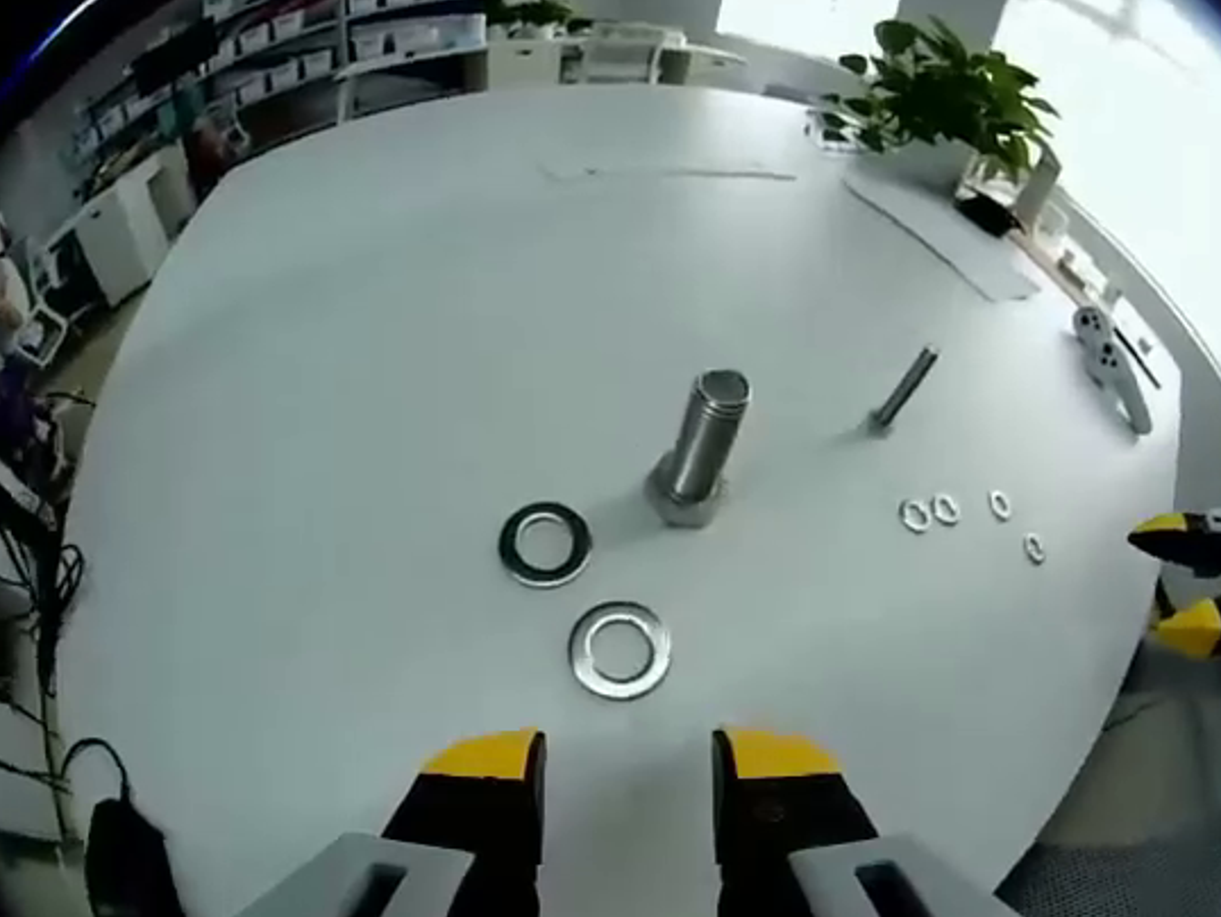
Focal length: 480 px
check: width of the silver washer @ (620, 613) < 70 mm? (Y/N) Y
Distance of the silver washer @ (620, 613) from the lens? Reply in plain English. The silver washer @ (620, 613) has a depth from the camera of 6.9 in.
